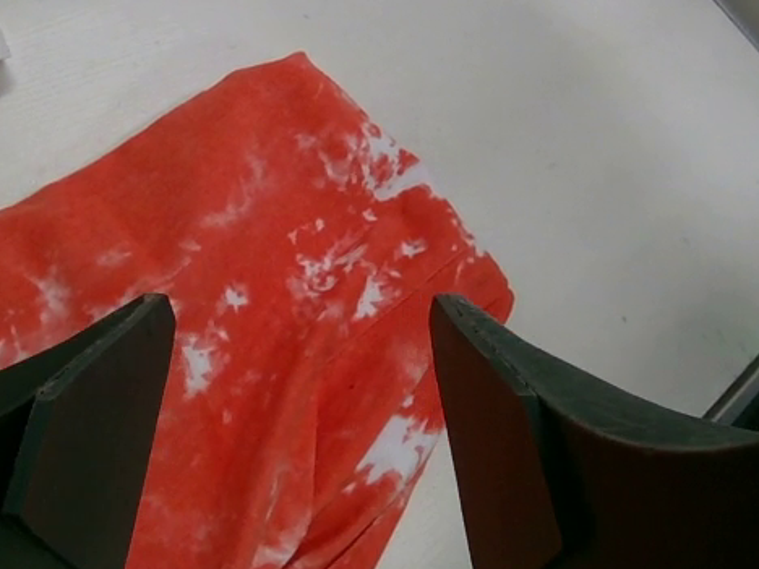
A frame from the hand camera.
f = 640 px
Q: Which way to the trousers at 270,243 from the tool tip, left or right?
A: Left
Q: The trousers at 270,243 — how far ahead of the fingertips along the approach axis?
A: 11.1 cm
